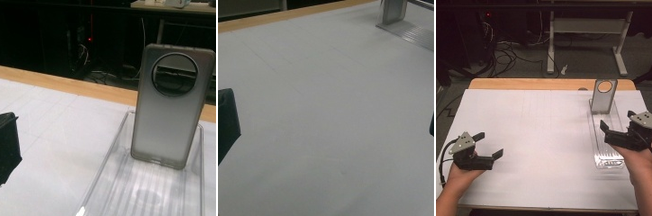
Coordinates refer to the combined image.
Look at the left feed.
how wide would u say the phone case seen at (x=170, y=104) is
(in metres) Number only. 0.08
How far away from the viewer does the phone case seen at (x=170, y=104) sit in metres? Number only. 0.26
